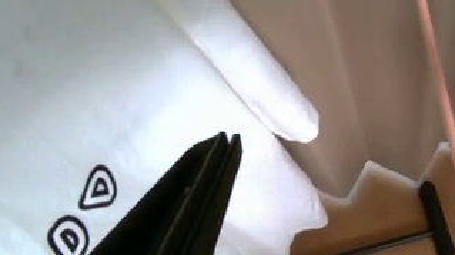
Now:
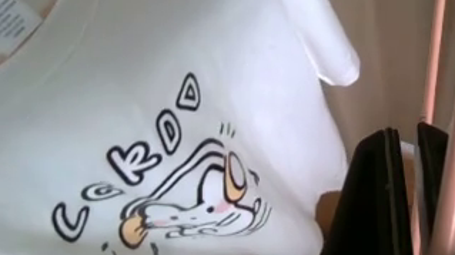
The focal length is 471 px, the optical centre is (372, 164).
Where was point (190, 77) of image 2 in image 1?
[99, 170]
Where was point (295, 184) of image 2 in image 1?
[260, 232]
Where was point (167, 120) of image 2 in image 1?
[66, 228]
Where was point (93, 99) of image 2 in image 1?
out of view
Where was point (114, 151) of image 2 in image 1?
out of view
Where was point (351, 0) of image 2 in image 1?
[312, 34]
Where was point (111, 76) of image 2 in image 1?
out of view
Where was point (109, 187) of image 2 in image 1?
out of view
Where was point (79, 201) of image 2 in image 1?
out of view
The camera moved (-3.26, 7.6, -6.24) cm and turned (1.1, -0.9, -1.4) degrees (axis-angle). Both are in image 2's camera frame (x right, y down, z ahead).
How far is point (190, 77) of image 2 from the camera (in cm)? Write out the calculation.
Same point in image 1: (99, 170)
Lens distortion: small
Corrected for the turn = (99, 170) rotated by (-1.1, 0.9, 1.4) degrees = (109, 172)
Shift in y = 172 − 77 = 95 px
Pixels from centre = 172 − 164 = 8 px
Depth = (focal length × move down − pixels from centre × move ahead) ÷ shift = (471 × 7.6 − 8 × (-6.24)) ÷ 95 = (3579.6 − (-49.92)) ÷ 95 = 3629.52 ÷ 95 = 38.2 cm
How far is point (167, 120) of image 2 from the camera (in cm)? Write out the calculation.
Same point in image 1: (66, 228)
Lens distortion: small
Corrected for the turn = (66, 228) rotated by (-1.1, 0.9, 1.4) degrees = (74, 229)
Shift in y = 229 − 120 = 109 px
Pixels from centre = 229 − 164 = 65 px
Depth = (focal length × move down − pixels from centre × move ahead) ÷ shift = (471 × 7.6 − 65 × (-6.24)) ÷ 109 = (3579.6 − (-405.6)) ÷ 109 = 3985.2 ÷ 109 = 36.6 cm
